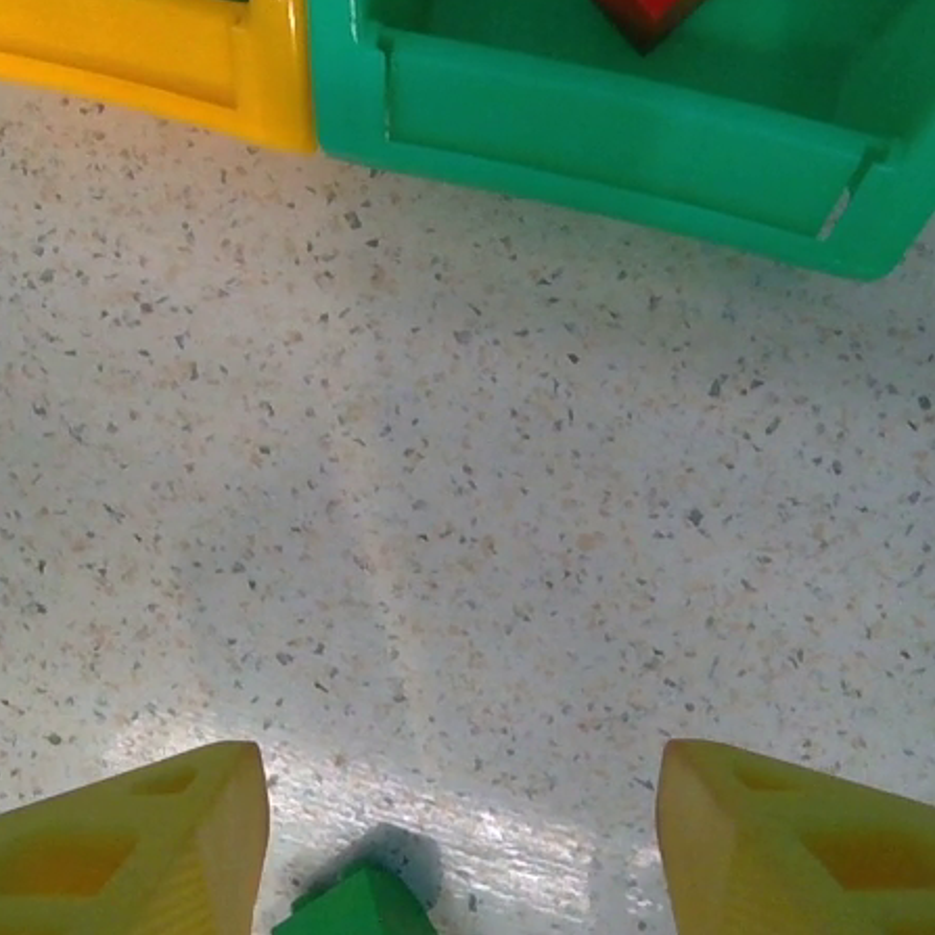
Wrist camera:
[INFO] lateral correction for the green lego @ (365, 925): Left
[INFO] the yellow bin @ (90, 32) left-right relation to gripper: Left
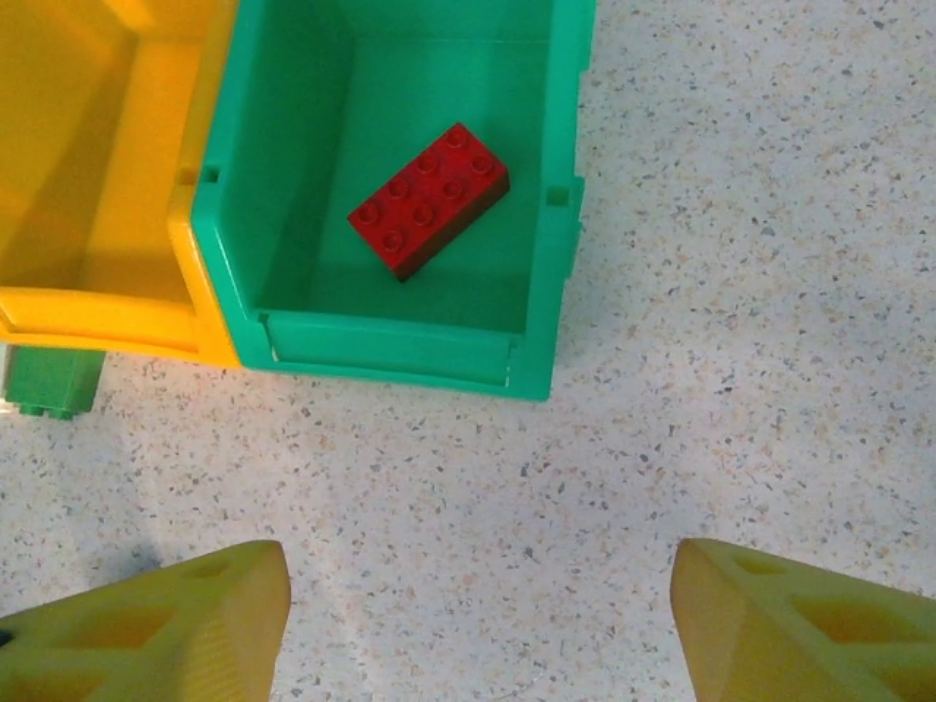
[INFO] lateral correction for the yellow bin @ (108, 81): Left
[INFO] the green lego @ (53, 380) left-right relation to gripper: Left
